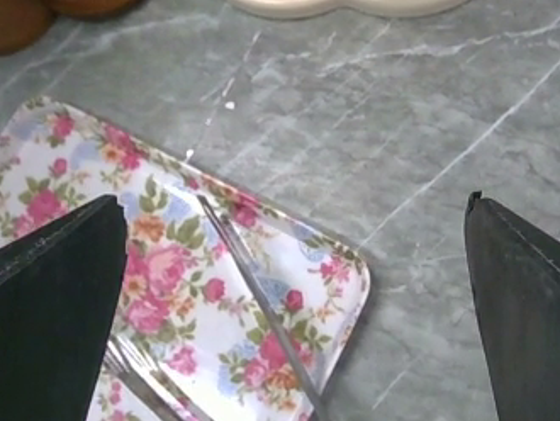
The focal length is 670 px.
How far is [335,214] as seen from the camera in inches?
17.68

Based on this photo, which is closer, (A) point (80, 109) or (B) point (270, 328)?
(B) point (270, 328)

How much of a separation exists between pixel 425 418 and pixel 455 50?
242 millimetres

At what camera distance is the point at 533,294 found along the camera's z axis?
0.337 feet

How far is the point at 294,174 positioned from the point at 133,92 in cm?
14.4

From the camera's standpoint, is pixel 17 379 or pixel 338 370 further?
pixel 338 370

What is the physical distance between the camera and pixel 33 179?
1.658 feet

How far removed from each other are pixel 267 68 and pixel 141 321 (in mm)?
196

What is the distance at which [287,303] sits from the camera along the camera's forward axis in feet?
1.446

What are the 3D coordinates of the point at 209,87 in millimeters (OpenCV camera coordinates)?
(-52, -91, 490)

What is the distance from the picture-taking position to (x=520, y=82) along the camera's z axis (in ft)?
1.435

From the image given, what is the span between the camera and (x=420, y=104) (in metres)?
0.451

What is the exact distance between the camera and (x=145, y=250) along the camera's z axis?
471 mm

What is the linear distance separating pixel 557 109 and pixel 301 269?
0.199 meters

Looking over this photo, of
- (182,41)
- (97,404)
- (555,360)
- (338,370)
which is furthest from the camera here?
(182,41)

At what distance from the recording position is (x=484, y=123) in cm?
43.7

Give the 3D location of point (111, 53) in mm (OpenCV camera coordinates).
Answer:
(-131, -122, 517)

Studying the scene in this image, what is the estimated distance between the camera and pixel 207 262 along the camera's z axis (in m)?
0.458

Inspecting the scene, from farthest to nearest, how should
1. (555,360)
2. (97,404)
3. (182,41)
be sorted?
1. (182,41)
2. (97,404)
3. (555,360)

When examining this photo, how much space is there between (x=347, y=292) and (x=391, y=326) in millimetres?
34

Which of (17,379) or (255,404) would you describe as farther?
(255,404)

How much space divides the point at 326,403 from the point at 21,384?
1.119 ft

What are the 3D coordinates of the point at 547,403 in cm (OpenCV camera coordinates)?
(3.9, 2.8, 9.9)
